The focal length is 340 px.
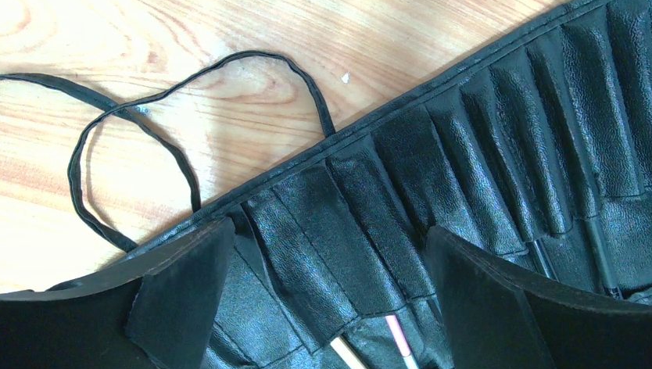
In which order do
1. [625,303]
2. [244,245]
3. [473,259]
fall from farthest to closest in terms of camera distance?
[244,245] > [473,259] > [625,303]

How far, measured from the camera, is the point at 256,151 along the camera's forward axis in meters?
0.143

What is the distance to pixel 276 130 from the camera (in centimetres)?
14.0

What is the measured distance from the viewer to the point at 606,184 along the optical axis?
146 millimetres

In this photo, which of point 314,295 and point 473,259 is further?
point 314,295

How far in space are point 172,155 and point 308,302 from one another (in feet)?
0.305

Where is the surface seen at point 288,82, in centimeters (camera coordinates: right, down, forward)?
(-1.5, -4.0, 13.3)

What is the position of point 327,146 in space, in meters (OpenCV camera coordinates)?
(0.000, -0.016, 0.142)

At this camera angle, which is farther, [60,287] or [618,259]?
[618,259]

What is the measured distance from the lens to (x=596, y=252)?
0.521ft

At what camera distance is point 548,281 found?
3.35 inches

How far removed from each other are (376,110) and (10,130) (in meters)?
0.149

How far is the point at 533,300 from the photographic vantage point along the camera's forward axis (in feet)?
0.231

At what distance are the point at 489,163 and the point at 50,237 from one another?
0.200 m

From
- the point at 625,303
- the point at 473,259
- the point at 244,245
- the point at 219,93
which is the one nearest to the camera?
the point at 625,303

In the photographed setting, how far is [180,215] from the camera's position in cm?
15.3

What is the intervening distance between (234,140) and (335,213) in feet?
0.175

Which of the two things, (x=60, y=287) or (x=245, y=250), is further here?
(x=245, y=250)

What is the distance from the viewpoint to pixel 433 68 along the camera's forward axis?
13.2 centimetres

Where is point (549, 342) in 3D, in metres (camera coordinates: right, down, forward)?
(0.044, 0.031, 0.064)

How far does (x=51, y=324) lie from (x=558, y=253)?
189 mm

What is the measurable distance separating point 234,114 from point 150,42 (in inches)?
1.56

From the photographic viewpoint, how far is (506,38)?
0.126 meters
